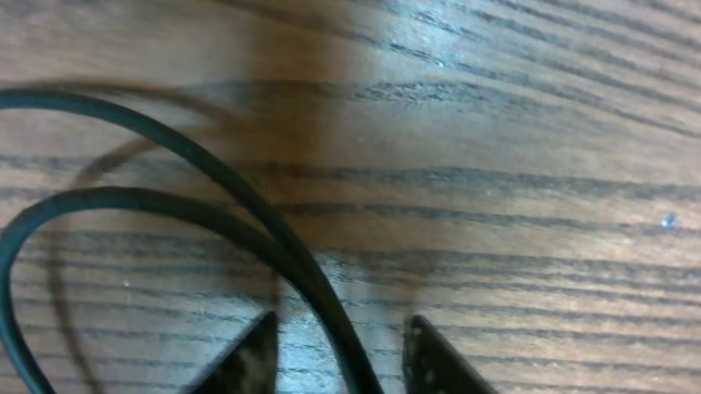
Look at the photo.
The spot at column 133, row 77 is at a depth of 3.3 inches.
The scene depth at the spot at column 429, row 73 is 3.5 inches.
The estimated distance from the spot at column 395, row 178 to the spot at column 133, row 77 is 2.4 inches.
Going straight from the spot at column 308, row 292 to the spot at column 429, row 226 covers 1.3 inches.
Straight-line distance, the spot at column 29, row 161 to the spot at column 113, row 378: 2.3 inches.
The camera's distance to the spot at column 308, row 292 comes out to 4.0 inches.
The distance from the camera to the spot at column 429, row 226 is 3.9 inches.
